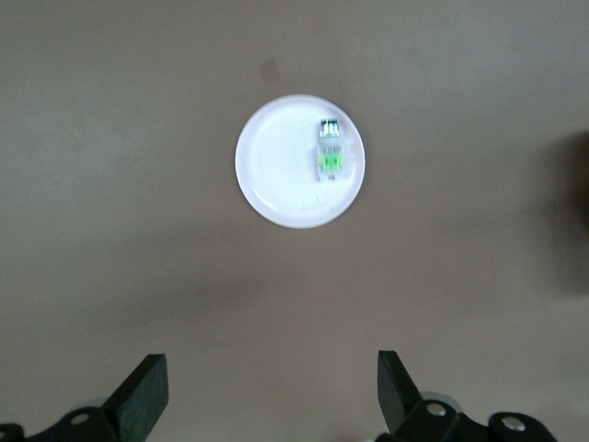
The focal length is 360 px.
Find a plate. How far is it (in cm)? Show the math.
Position in the image: (281, 183)
Opposite edges: (300, 95), (300, 227)
Apparent span = 227 - 95 = 132 px
Actual span ≈ 19.0 cm
Distance from the camera = focal length * actual span / apparent span = 360 * 19.0 / 132 = 51.8 cm
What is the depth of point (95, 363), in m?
0.59
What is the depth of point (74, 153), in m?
0.53
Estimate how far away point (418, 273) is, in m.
0.56
